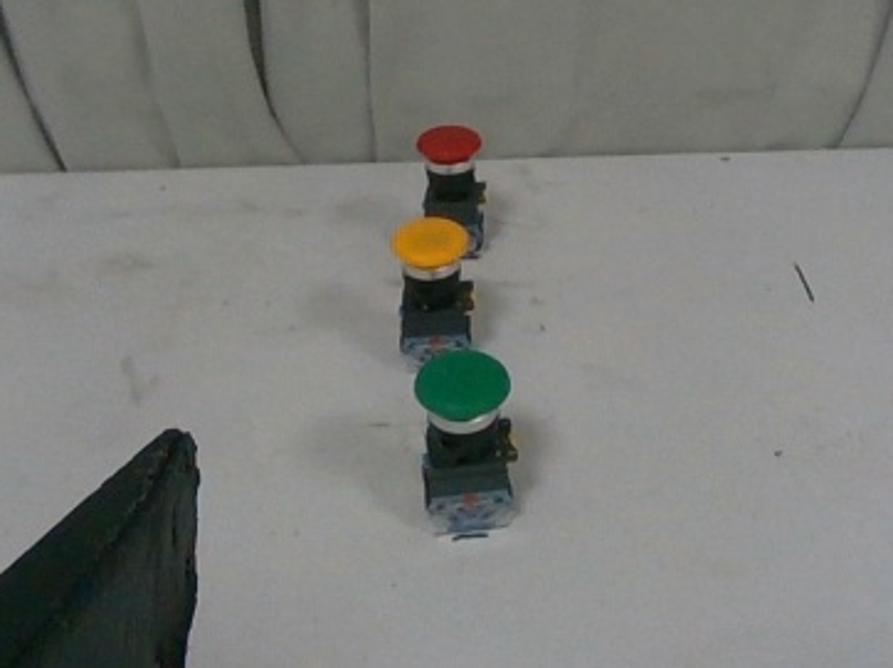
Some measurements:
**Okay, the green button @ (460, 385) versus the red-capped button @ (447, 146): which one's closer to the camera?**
green button

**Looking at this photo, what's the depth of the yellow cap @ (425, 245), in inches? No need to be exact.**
19

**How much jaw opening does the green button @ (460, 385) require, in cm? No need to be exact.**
4

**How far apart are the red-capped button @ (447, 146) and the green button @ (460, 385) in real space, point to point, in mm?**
210

